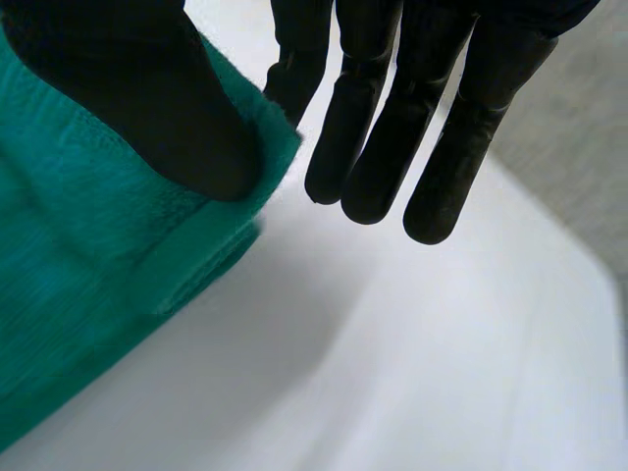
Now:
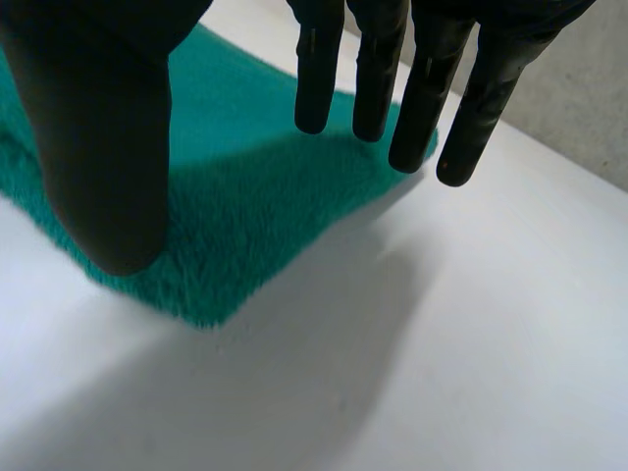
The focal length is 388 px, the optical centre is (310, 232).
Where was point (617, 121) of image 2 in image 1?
[510, 112]
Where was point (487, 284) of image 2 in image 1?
[286, 246]
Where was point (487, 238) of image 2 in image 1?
[309, 208]
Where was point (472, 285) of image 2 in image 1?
[271, 246]
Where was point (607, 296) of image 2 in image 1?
[397, 267]
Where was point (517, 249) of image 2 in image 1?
[335, 220]
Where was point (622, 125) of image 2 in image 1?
[513, 116]
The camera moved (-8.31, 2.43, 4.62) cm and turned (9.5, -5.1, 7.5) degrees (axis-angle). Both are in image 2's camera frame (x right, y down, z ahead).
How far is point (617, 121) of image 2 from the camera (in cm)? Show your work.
Match in image 1: (510, 112)
Lens distortion: small
Corrected for the turn = (510, 112) rotated by (-9.5, 5.1, -7.5) degrees = (532, 148)
Disparity in x = 532 - 617 = -85 px
Pixels from centre = 532 - 310 = 222 px
Depth = (focal length × move right - pixels from centre × move ahead) / disparity = (388 × (-8.31) - 222 × 4.62) / (-85) = (-3224.28 - 1025.64) / (-85) = -4249.92 / (-85) = 50.0 cm
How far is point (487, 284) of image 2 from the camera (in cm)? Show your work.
Match in image 1: (286, 246)
Lens distortion: small
Corrected for the turn = (286, 246) rotated by (-9.5, 5.1, -7.5) degrees = (327, 312)
Disparity in x = 327 - 487 = -160 px
Pixels from centre = 327 - 310 = 17 px
Depth = (focal length × move right - pixels from centre × move ahead) / disparity = (388 × (-8.31) - 17 × 4.62) / (-160) = (-3224.28 - 78.54) / (-160) = -3302.82 / (-160) = 20.6 cm
